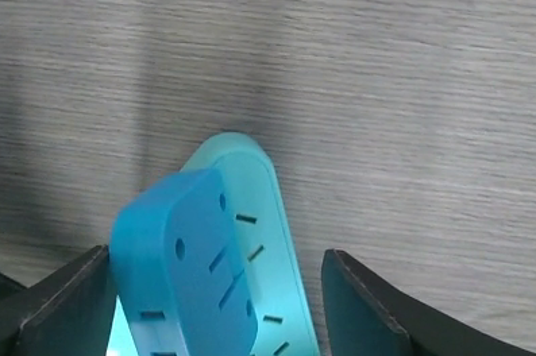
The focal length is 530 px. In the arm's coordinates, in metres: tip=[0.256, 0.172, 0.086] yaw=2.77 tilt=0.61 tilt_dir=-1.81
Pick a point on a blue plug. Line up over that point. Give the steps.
Blue plug: pixel (186, 295)
Where the gripper would land: (224, 237)
Gap right in the image ≈ -0.007 m
Gap up in the image ≈ -0.007 m
Image right, in the arm's axes = (cos(yaw), sin(yaw)) = (cos(2.77), sin(2.77)) = (-0.932, 0.363)
Image up, in the arm's axes = (-sin(yaw), cos(yaw)) = (-0.363, -0.932)
Move = gap right · image right + gap up · image up = -0.007 · (-0.932, 0.363) + (-0.007) · (-0.363, -0.932) = (0.009, 0.004) m
New position = tip + move = (0.256, 0.172) + (0.009, 0.004) = (0.265, 0.176) m
Distance to move = √(0.009² + 0.004²) = 0.010 m
Lined up to begin with (within 0.02 m)? 0.010 < 0.02, so yes
